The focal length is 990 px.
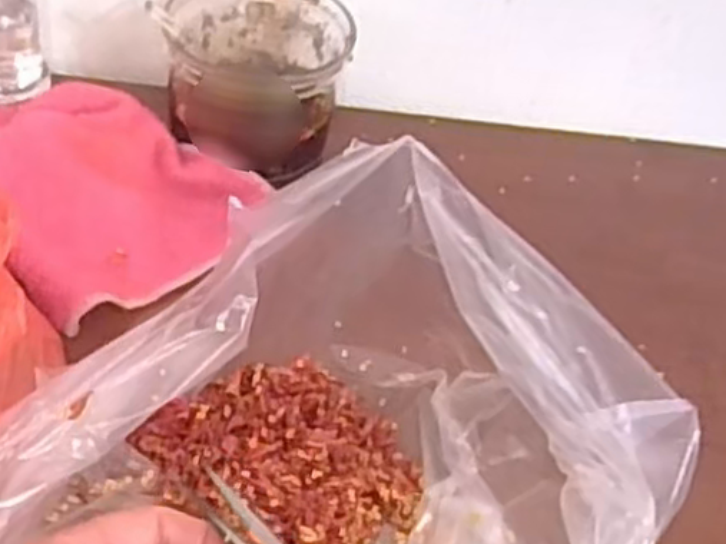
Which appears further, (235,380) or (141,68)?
(141,68)

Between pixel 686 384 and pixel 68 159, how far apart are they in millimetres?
338

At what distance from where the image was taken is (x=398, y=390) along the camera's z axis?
0.450 m

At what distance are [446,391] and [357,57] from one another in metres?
0.276

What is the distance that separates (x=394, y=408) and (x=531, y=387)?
0.097m

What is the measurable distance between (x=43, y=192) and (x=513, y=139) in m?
0.299

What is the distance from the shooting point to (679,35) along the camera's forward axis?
644mm

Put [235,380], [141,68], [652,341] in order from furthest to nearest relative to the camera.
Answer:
[141,68] → [652,341] → [235,380]

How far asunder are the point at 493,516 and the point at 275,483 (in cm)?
9.2

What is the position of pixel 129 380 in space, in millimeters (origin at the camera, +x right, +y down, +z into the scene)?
(-82, 38, 335)

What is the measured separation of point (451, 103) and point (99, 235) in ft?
0.821

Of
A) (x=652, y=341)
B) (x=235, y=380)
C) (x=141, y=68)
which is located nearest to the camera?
(x=235, y=380)

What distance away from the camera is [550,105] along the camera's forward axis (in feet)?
2.133

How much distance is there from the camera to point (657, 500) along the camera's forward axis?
0.358 m

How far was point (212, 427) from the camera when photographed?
41.1 cm

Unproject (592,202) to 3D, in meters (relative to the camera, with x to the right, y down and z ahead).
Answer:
(0.130, -0.038, 0.614)

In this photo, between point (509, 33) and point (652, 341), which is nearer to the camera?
point (652, 341)

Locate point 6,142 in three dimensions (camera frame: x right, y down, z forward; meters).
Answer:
(-0.186, -0.068, 0.501)

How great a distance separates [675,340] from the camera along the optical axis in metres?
0.544

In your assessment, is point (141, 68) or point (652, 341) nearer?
point (652, 341)

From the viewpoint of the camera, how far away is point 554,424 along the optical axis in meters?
0.375

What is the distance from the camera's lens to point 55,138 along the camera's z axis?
521mm

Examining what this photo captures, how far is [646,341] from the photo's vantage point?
1.776 ft
